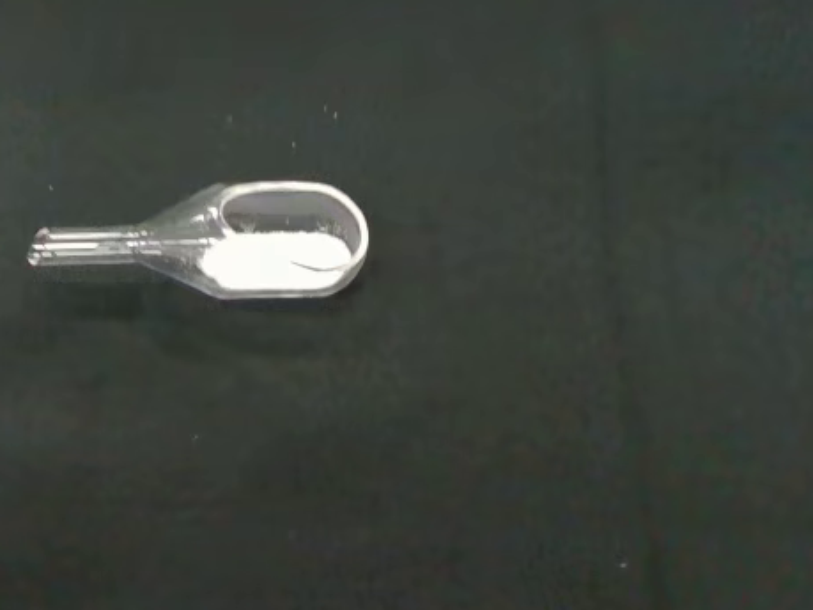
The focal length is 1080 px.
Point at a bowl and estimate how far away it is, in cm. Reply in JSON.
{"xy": [289, 234], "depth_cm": 33.7}
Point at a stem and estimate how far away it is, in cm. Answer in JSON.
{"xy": [85, 247], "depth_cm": 34.0}
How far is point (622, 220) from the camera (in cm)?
34.1
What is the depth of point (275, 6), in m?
0.403
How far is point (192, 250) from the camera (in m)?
0.333
